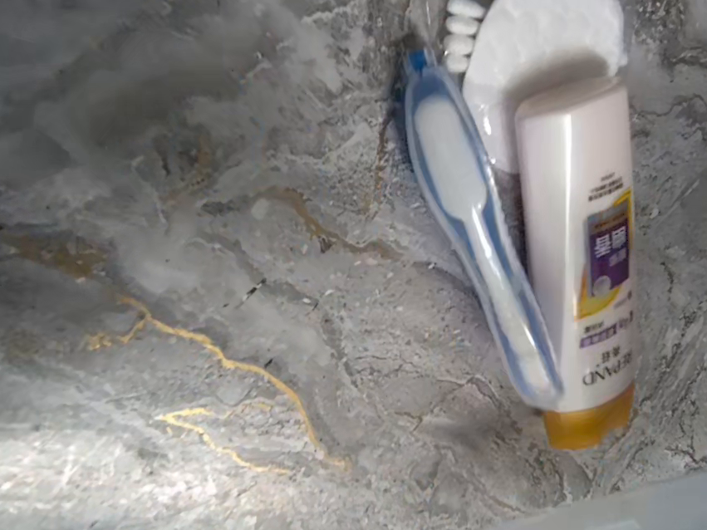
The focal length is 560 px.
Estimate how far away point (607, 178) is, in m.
0.168
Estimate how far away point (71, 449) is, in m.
0.132
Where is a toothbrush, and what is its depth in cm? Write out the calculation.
Location: (473, 228)
Edges: (412, 53), (535, 406)
Apparent size = √((535 − 412)² + (406 − 53)²) = 374 px
Physical size ≈ 11.6 cm
Distance from the camera = focal length × physical size ÷ apparent size = 560 × 11.6 ÷ 374 = 17.4 cm
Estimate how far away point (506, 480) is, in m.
0.219
